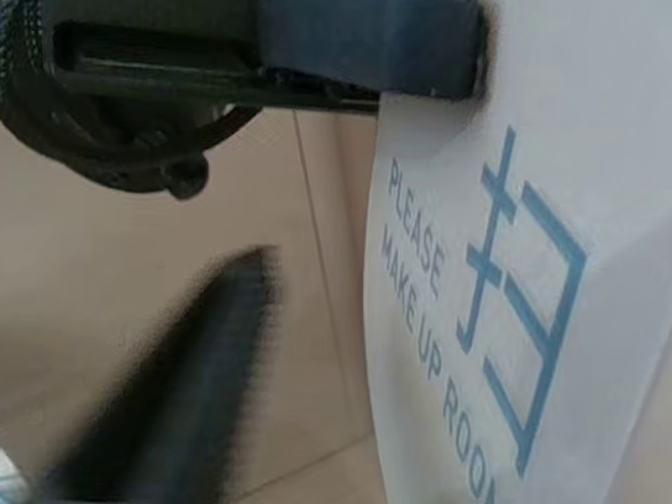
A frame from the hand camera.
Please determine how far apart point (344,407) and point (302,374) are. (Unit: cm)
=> 10.7 cm.
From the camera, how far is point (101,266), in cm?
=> 82.7 cm.
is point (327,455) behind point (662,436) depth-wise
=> Yes.
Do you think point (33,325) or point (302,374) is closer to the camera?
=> Point (33,325).
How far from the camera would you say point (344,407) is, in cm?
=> 111.7 cm.
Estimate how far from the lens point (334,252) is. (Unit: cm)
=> 96.3 cm.
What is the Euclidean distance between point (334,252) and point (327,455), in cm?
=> 34.9 cm.
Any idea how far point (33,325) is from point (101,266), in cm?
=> 8.8 cm.
